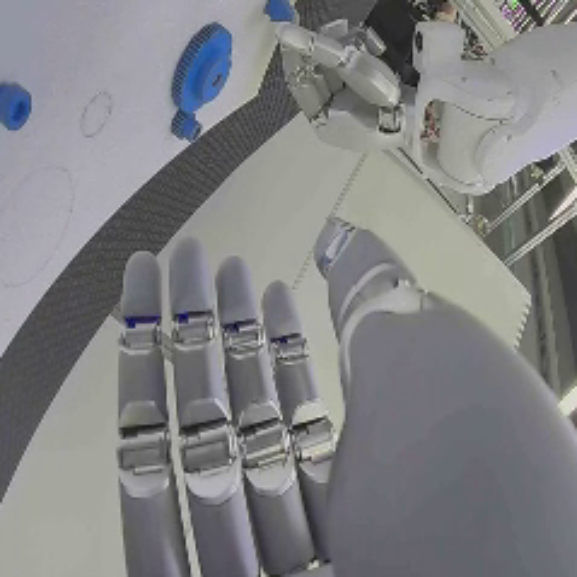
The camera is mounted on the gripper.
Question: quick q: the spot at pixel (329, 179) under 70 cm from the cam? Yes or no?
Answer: No

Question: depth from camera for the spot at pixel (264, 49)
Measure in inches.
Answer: About 13.7 in

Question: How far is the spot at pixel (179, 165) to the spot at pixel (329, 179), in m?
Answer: About 1.151 m

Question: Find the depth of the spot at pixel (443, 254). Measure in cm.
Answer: About 116.7 cm

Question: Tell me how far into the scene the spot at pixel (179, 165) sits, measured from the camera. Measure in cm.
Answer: About 34.9 cm

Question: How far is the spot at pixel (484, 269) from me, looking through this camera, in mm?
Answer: About 1155 mm

